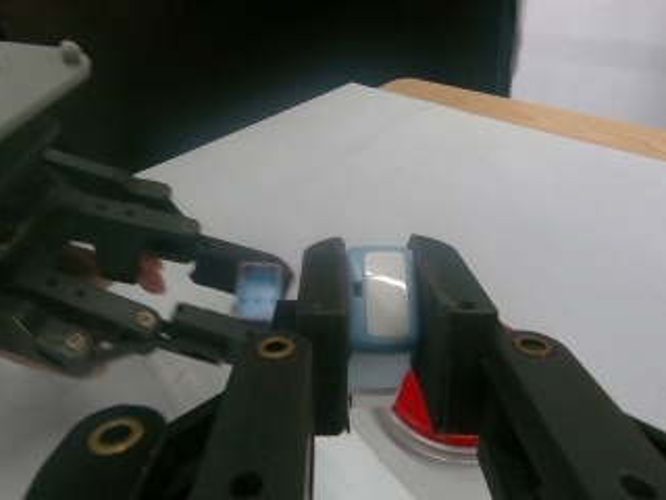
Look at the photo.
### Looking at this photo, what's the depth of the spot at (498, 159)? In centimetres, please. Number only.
39.3

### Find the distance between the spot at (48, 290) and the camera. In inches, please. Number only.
5.9

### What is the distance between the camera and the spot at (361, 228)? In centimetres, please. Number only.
34.5

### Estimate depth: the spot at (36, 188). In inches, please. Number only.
6.5

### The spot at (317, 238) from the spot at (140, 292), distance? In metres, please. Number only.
0.133

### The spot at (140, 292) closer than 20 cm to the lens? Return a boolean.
false

